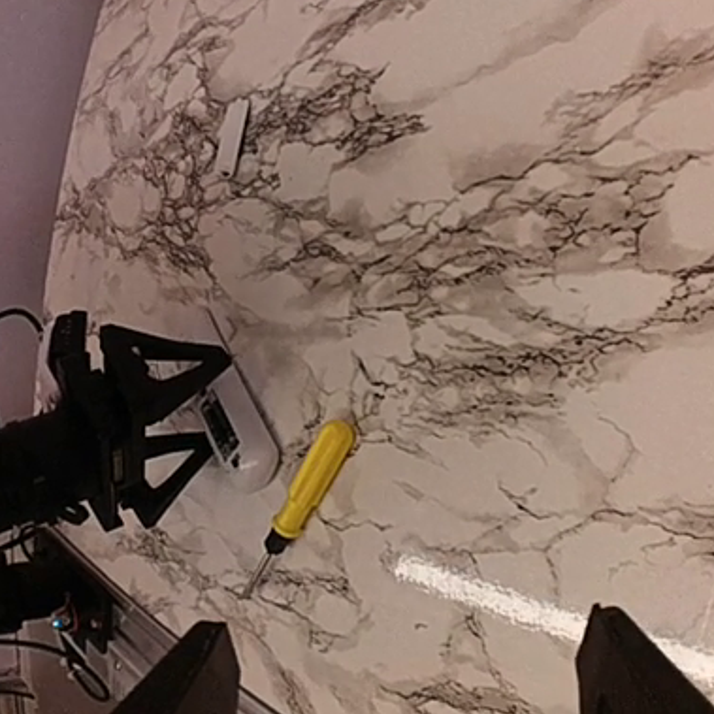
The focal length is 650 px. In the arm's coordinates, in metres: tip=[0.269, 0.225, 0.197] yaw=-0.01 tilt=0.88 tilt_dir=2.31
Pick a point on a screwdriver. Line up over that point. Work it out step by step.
Screwdriver: at (336, 439)
Going straight down, the gripper lands at: (695, 494)
Gap right in the image ≈ -0.189 m
Gap up in the image ≈ 0.022 m
Image right, in the arm's axes = (cos(yaw), sin(yaw)) = (cos(-0.01), sin(-0.01)) = (1.000, -0.010)
Image up, in the arm's axes = (-sin(yaw), cos(yaw)) = (0.010, 1.000)
Move = gap right × image right + gap up × image up = -0.189 × (1.000, -0.010) + 0.022 × (0.010, 1.000) = (-0.189, 0.024) m
New position = tip + move = (0.269, 0.225) + (-0.189, 0.024) = (0.080, 0.249) m
Distance to move = √((-0.189)² + 0.024²) = 0.191 m
Lined up to begin with (within 0.02 m)? 0.191 ≥ 0.02, so no
